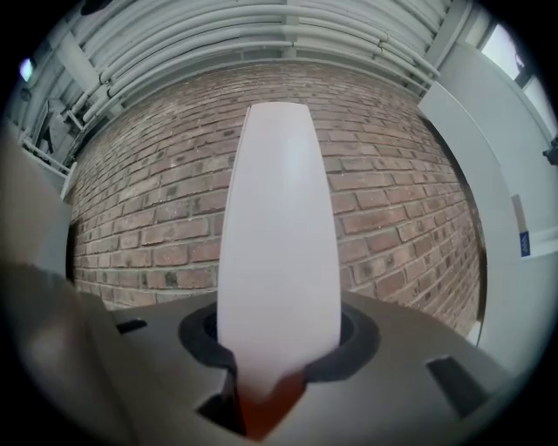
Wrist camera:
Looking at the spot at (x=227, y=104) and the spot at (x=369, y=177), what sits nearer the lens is the spot at (x=369, y=177).
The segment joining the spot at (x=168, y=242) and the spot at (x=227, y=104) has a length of 566 mm.
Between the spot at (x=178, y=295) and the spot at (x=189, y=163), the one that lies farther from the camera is the spot at (x=189, y=163).
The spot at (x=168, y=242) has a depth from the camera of 276 mm.
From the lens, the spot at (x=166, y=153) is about 350 mm away.
